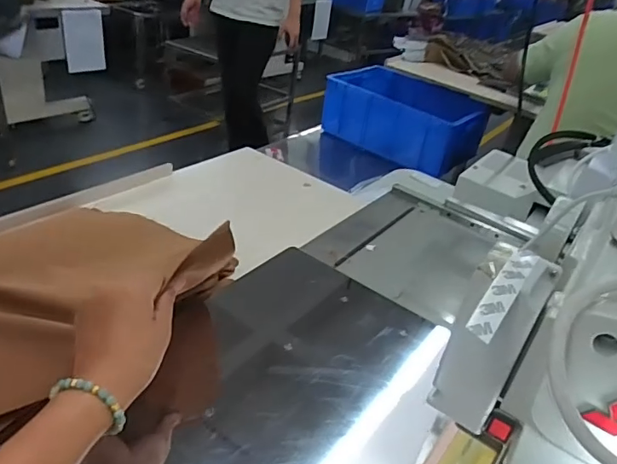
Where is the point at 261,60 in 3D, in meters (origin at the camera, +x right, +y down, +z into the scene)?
(-0.214, -0.777, 2.281)

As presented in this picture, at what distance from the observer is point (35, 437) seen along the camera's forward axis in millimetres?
334

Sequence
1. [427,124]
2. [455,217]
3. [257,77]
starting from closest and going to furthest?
[455,217]
[427,124]
[257,77]

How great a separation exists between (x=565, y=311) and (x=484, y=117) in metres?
1.585

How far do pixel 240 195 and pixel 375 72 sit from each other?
1309 mm

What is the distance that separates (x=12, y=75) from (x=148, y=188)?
2005 millimetres

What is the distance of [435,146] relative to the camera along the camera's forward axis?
1608 mm

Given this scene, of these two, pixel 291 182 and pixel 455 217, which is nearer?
pixel 455 217

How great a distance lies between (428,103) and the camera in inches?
74.00

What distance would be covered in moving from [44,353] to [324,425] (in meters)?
0.275

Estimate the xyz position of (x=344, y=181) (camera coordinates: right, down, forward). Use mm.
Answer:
(121, -170, 1688)

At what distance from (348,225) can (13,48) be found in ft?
7.116

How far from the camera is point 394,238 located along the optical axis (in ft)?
2.691

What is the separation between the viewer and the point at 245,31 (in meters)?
2.142

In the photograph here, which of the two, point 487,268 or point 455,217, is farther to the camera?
point 455,217

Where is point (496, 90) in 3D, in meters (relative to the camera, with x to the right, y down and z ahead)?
(0.657, -0.493, 1.761)

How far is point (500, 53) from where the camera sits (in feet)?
6.489

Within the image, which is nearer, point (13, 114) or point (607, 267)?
point (607, 267)

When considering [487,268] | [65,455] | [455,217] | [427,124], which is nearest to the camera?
[487,268]

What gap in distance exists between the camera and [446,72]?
1.874 m

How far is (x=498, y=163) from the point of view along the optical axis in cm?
99.0

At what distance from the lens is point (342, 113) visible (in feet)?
5.925

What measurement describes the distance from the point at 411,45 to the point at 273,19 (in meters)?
0.645
